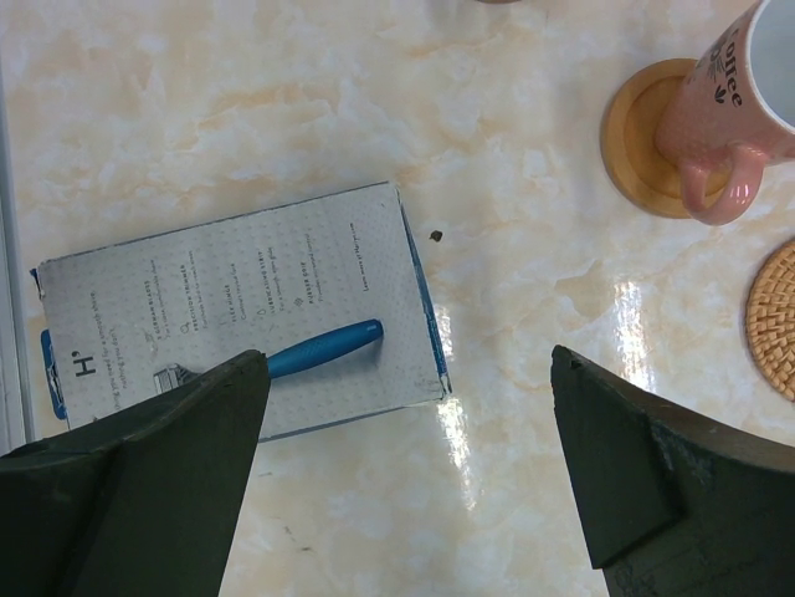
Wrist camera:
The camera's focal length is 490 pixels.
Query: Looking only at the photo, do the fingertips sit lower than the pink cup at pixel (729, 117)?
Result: Yes.
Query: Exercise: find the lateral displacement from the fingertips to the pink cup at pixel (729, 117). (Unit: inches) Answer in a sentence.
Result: The left/right gap between the gripper fingers and the pink cup at pixel (729, 117) measures 5.3 inches to the right.
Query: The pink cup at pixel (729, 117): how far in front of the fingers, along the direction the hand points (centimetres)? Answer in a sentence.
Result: Along the gripper's pointing direction, the pink cup at pixel (729, 117) lies ahead of the fingertips by 10.6 centimetres.
